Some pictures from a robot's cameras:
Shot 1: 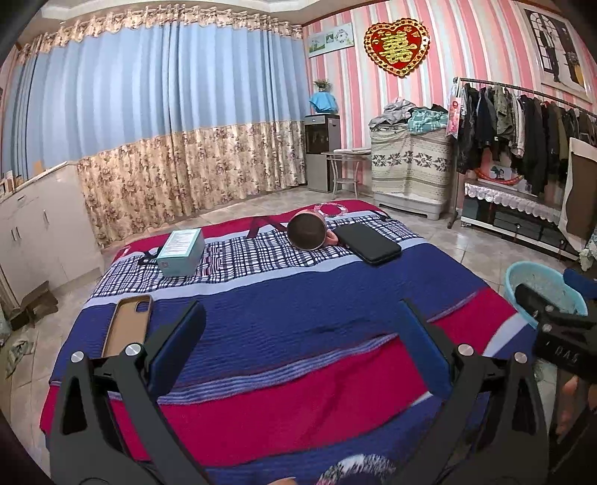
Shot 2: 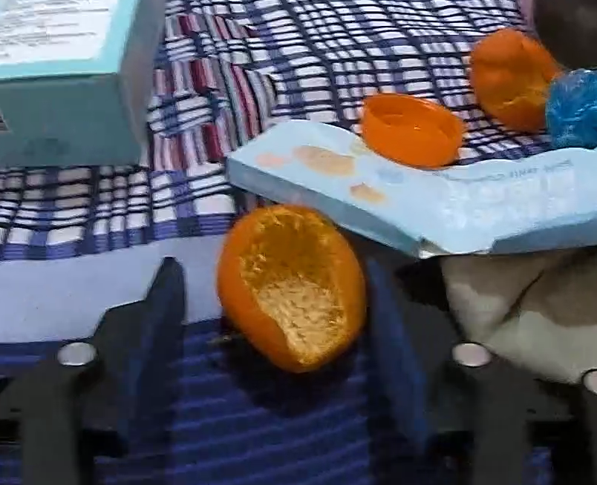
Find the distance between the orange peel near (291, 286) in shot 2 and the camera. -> 4 inches
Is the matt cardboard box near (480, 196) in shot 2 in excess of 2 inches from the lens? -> yes
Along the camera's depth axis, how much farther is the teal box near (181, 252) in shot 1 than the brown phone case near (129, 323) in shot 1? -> 5 inches
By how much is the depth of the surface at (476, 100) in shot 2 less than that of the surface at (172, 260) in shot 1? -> 8 inches
